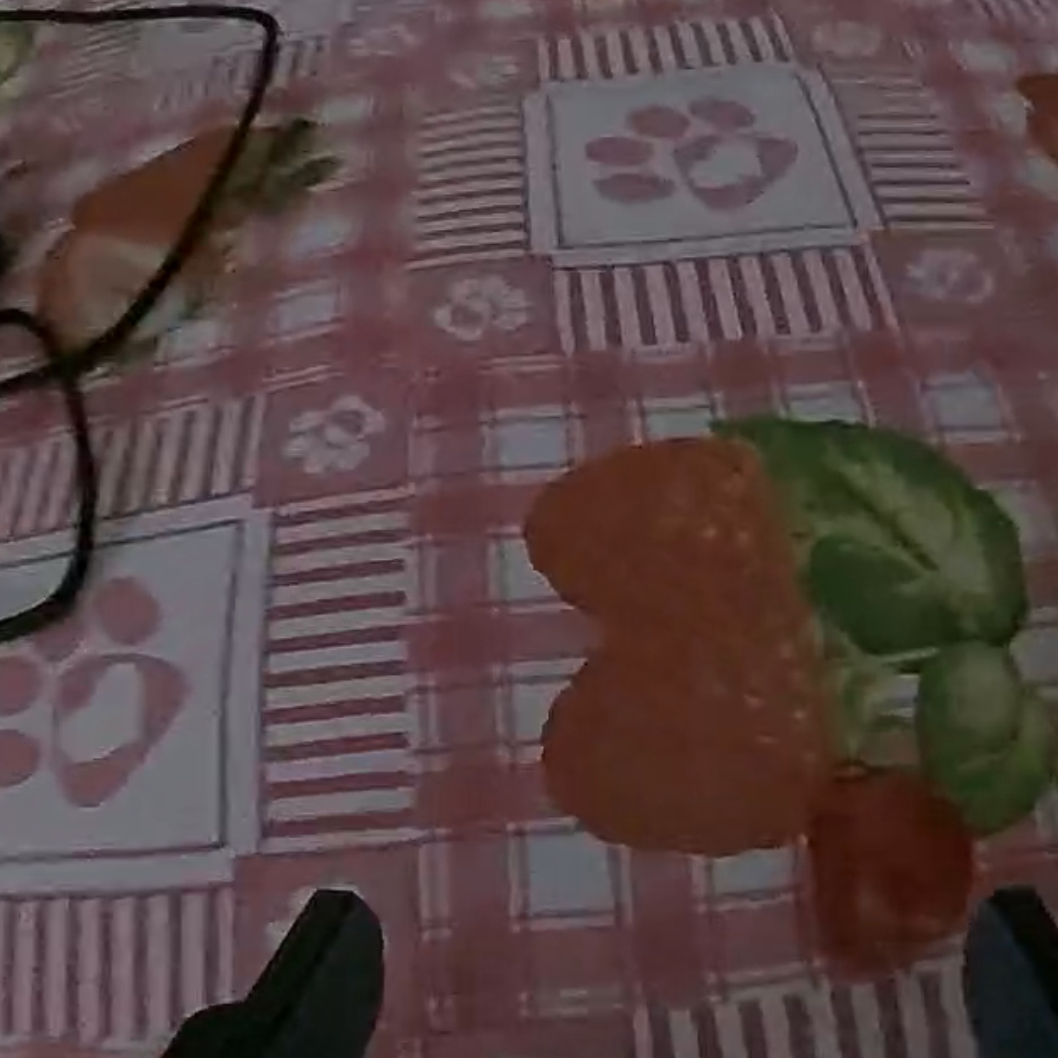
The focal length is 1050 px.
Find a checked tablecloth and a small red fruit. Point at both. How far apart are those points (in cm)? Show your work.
Checked tablecloth: pixel (696, 165), depth ≈ 21.8 cm
Small red fruit: pixel (891, 850), depth ≈ 14.0 cm
Difference across the image ≈ 13.9 cm
Depth difference = 21.8 − 14.0 = 7.8 cm
Total distance = √(difference across the image² + depth difference²) = √(13.9² + 7.8²) = 15.9 cm
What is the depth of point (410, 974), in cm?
14.3
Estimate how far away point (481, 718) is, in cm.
16.0
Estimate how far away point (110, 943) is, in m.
0.143
